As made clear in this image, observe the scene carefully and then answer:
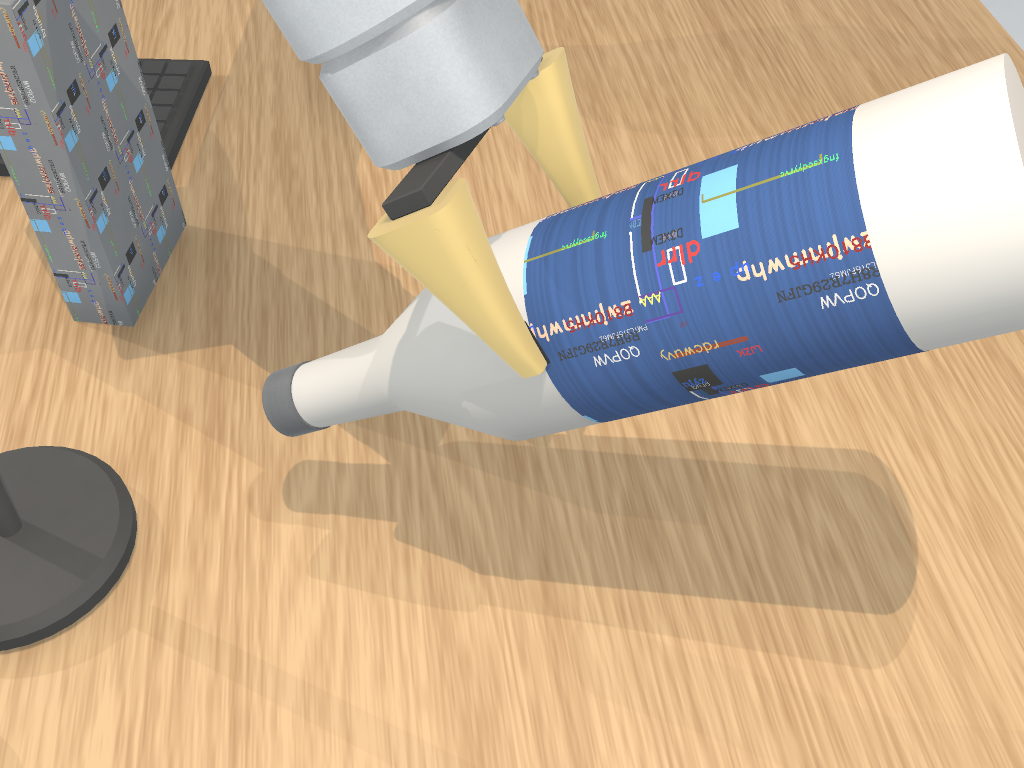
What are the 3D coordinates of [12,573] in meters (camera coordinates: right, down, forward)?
(-0.231, 0.088, 0.483)

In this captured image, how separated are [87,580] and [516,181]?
0.376 metres

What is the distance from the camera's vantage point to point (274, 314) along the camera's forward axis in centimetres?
62.0

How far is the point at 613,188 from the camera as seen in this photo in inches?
27.57

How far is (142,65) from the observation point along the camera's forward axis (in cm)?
76.4

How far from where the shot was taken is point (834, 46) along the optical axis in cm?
81.8

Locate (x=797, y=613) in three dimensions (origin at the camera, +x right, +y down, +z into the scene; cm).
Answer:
(13.4, 10.8, 49.2)

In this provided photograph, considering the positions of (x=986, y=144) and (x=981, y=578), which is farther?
(x=981, y=578)

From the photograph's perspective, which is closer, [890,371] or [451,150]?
[451,150]

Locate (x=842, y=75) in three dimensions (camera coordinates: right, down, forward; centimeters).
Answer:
(25.1, -23.4, 79.1)

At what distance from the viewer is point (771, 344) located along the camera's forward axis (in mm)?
308

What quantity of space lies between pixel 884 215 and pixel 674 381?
0.273 feet

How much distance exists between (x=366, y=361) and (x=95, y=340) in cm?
27.0

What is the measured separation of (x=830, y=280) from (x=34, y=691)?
1.263 feet

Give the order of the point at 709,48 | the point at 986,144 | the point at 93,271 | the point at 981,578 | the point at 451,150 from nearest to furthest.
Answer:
the point at 986,144 < the point at 451,150 < the point at 981,578 < the point at 93,271 < the point at 709,48

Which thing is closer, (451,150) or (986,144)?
(986,144)

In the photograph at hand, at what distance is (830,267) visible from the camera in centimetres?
28.8

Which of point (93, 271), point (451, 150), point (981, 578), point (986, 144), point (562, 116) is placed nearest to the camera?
point (986, 144)

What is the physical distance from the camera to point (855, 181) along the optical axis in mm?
283

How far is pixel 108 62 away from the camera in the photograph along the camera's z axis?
55.0 cm

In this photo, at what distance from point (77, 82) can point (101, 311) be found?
13.9 centimetres

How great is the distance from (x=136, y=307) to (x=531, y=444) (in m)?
0.249

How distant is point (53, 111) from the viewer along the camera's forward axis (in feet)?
1.647
